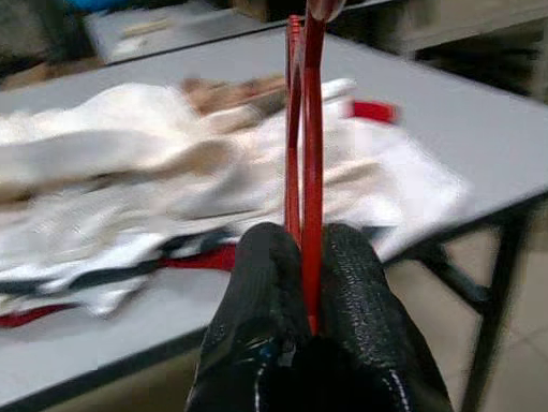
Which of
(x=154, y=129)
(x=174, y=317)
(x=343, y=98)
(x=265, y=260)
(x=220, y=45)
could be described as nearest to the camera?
(x=265, y=260)

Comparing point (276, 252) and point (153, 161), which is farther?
point (153, 161)

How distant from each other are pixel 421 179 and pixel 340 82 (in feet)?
0.646

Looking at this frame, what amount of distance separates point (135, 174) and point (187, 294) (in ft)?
0.308

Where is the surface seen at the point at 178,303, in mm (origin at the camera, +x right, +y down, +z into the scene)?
(-60, 62, 271)

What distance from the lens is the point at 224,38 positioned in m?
0.916

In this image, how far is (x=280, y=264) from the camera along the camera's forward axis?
2.78 inches

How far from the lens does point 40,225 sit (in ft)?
0.960

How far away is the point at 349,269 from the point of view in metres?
0.071

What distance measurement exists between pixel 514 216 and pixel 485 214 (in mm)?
31

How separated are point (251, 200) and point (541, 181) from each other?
0.239 m

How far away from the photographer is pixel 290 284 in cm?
6.7

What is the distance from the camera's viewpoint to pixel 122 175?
1.005ft

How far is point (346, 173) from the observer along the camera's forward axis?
1.054 ft

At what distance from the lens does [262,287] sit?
6.6 cm

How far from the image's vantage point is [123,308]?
27.1cm

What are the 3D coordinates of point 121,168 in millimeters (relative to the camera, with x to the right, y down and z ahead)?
(-106, -25, 298)

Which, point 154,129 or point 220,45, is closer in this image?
point 154,129

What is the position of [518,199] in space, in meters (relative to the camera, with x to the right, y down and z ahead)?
(0.189, -0.005, 0.335)

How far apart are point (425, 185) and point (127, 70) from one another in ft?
2.217

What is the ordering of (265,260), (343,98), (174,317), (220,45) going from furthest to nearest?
(220,45) > (343,98) > (174,317) > (265,260)

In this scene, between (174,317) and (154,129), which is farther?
(154,129)

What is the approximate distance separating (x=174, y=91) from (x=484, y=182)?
0.972 ft
